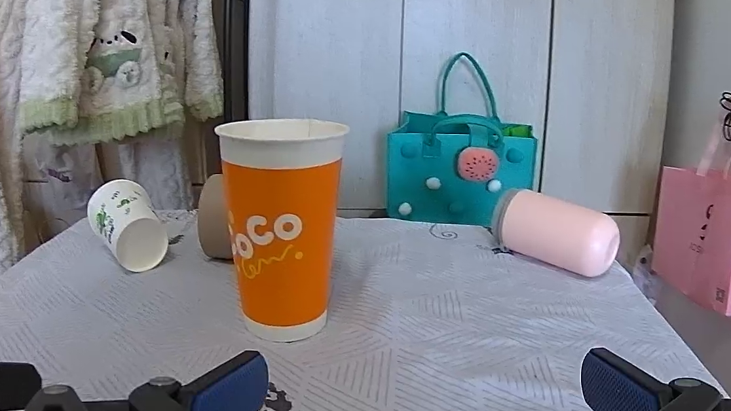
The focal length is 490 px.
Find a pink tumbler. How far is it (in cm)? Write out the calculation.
Pixel: (559, 232)
Edges: (494, 212), (617, 252)
Span in the image = √((617 − 494)² + (252 − 212)²) = 129 px
True span ≈ 12.4 cm
Depth = focal length × true span ÷ span in the image = 490 × 12.4 ÷ 129 = 47.1 cm
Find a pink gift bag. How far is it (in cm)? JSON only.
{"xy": [709, 240], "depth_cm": 86.0}
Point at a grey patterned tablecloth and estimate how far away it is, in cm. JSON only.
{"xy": [450, 332], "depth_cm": 33.5}
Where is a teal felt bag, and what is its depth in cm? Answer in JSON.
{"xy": [460, 181], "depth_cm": 96.0}
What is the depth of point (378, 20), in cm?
101.8
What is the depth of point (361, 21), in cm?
101.5
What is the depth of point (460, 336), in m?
0.33
